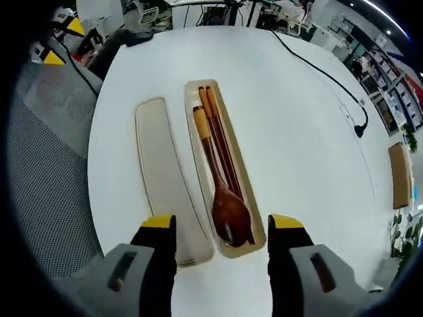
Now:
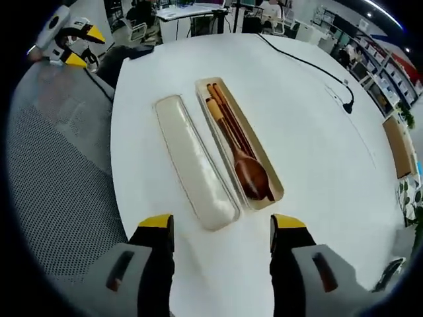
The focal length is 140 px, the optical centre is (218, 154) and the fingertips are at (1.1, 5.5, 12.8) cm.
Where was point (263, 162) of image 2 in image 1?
[248, 196]
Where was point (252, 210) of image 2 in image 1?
[224, 258]
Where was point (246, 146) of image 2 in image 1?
[232, 178]
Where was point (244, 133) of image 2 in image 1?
[232, 160]
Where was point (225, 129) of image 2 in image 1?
[210, 154]
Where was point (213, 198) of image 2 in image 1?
[185, 232]
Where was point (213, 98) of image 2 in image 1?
[203, 107]
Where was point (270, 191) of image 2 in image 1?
[251, 234]
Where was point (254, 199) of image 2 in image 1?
[229, 245]
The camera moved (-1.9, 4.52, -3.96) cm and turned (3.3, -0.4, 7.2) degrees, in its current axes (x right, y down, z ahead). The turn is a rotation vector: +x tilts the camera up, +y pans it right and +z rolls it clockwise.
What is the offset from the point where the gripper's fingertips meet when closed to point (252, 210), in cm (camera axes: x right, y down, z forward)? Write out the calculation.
Same point in image 1: (224, 258)
Lens distortion: too large to triangulate
Depth by eye: about 16.9 cm
Right of the camera: about 4.4 cm
Down from the camera: about 7.3 cm
Offset = (right, down, depth) - fingertips = (4.4, 7.3, 16.9) - (1.1, 5.5, 12.8) = (3.3, 1.8, 4.1) cm
Is that point where the fingertips would close? no
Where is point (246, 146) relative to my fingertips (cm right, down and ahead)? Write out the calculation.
Same point in image 1: (232, 178)
Lens distortion: small
With the camera's turn undone = (232, 178) rotated by (-3.3, 0.4, -7.2) degrees = (237, 184)
Shift in y = 184 - 146 = 38 px
Pixels from centre = 184 - 154 = 30 px
Depth = (focal length * move down - pixels from centre * move ahead) / shift = (140 * 4.52 - 30 * (-3.96)) / 38 = (632.8 - (-118.8)) / 38 = 751.6 / 38 = 19.8 cm
Right of the camera = (x - centre x) * depth / focal length = (246 - 218) * 19.8 / 140 = 4.0 cm
Down from the camera = (y - centre y) * depth / focal length = (146 - 154) * 19.8 / 140 = -1.1 cm
Offset = (right, down, depth) - fingertips = (4.0, -1.1, 19.8) - (1.1, 5.5, 12.8) = (2.9, -6.6, 7.0) cm
Is that point where the fingertips would close? no
